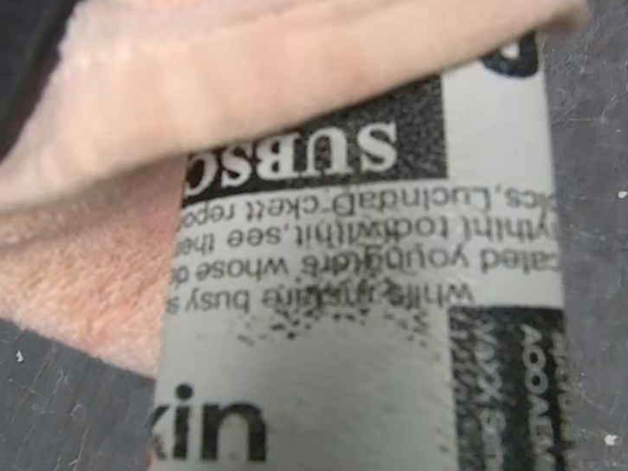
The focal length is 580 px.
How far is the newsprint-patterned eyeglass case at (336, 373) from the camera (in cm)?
8.0
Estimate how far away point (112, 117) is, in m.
0.082
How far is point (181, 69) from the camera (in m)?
0.081
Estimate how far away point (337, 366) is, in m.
0.076
